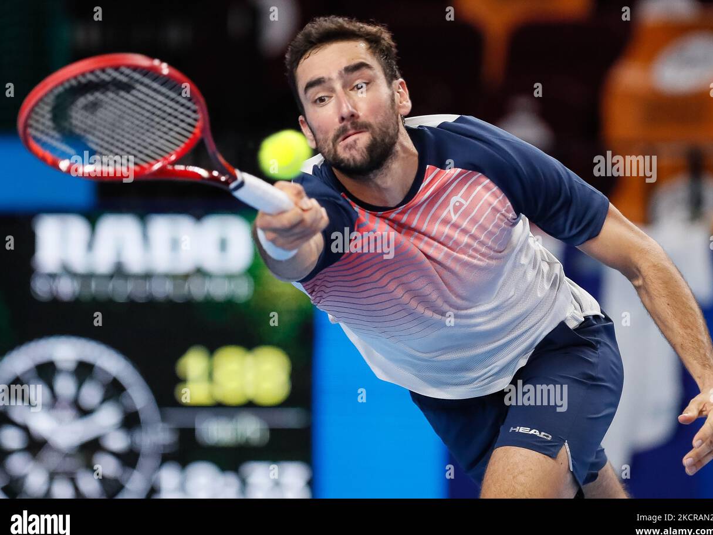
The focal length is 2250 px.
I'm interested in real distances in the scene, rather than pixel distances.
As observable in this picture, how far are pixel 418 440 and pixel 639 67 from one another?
17.0 feet

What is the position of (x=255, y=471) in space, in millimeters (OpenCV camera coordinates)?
(-552, 1117, 12289)

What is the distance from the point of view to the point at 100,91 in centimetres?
748

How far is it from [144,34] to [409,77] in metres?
1.77

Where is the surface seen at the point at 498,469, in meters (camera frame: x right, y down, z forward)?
(0.45, 0.64, 7.10)

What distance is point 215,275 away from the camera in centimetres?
1208

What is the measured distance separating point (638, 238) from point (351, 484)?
505 centimetres

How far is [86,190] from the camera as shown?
12.3 m

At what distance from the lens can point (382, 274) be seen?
23.9 ft

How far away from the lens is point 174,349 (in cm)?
1227

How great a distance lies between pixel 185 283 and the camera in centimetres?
1211

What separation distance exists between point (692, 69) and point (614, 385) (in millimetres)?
9052

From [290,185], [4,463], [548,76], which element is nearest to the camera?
[290,185]

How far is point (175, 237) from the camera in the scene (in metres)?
12.0

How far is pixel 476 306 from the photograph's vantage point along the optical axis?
7.48m

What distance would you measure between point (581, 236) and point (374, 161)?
2.82 ft

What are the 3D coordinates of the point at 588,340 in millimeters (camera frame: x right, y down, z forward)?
(802, 254, 7767)

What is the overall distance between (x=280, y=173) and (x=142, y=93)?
16.1 ft

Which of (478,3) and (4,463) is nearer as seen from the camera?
(4,463)

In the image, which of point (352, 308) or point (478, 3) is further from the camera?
point (478, 3)

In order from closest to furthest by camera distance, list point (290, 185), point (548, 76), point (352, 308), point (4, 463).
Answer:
1. point (290, 185)
2. point (352, 308)
3. point (4, 463)
4. point (548, 76)

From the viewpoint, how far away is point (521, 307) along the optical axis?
7.64 metres

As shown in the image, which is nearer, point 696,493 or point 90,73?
point 90,73
